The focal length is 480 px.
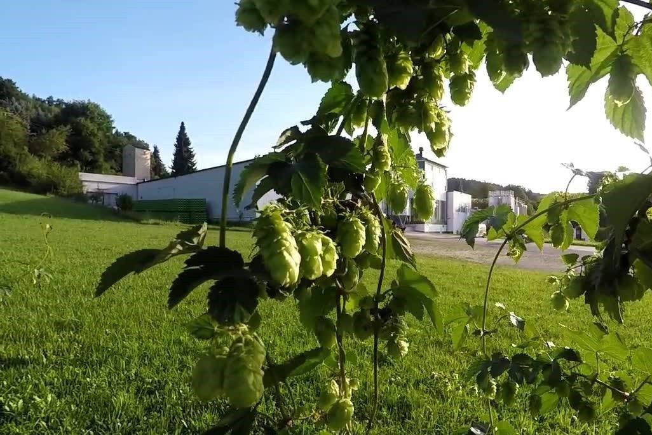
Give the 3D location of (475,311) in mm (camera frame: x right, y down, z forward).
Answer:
(526, 332, 1700)

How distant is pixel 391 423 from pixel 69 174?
38986 millimetres

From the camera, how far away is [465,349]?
405 cm

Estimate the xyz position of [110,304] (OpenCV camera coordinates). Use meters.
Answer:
(-2.37, 0.96, 5.32)

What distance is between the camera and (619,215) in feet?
2.69

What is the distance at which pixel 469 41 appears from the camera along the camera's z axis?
2.58 ft

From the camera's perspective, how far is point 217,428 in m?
0.89

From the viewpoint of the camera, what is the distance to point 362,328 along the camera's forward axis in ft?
3.59

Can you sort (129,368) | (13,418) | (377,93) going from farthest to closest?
(129,368)
(13,418)
(377,93)

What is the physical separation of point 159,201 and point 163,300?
28.4 metres

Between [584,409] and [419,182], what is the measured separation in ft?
2.57

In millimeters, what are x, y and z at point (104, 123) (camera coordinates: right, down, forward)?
(-24012, -10163, 52438)

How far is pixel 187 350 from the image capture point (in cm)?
389

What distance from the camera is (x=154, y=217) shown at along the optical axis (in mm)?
28188

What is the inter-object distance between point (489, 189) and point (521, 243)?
34359mm

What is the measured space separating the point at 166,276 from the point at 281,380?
6611 mm

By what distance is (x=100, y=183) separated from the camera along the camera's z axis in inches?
1574

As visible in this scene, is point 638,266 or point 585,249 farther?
point 585,249

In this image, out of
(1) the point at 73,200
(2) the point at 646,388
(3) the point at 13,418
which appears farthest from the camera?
(1) the point at 73,200

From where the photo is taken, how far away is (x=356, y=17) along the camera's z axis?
0.78 metres

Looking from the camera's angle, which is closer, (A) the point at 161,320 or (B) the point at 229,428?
(B) the point at 229,428

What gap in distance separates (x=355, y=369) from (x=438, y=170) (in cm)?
160

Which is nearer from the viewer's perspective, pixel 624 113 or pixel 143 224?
pixel 624 113
